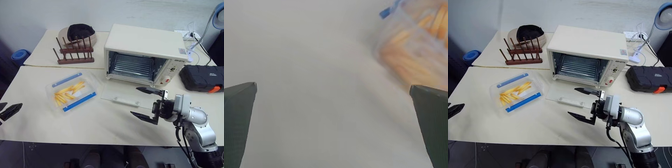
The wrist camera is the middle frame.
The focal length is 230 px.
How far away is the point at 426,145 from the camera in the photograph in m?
0.091

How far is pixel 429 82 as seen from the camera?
0.711 feet

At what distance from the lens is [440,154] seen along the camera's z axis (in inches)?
3.18

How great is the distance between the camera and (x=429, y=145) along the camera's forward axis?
0.289ft

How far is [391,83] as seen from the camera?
208 mm

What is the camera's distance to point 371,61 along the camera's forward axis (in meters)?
0.216

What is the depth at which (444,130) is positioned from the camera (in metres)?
0.079

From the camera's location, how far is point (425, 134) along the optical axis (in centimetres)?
9.2

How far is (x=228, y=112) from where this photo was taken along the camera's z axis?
0.226 feet
